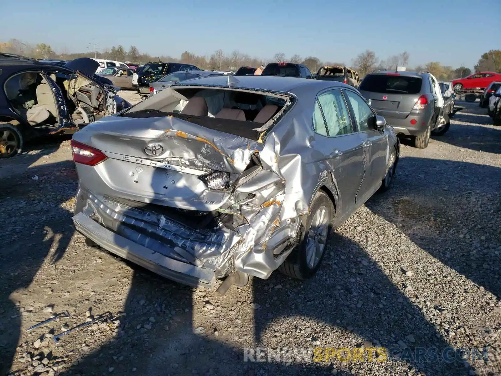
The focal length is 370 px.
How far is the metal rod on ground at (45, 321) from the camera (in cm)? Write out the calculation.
Edge pixels: (26, 329), (69, 313)
Real span ~ 33.8 cm
Span in pixels = sqrt((69 - 26)**2 + (329 - 313)**2) = 46 px
Distance = focal length * real span / span in pixels = 370 * 33.8 / 46 = 271.9 cm
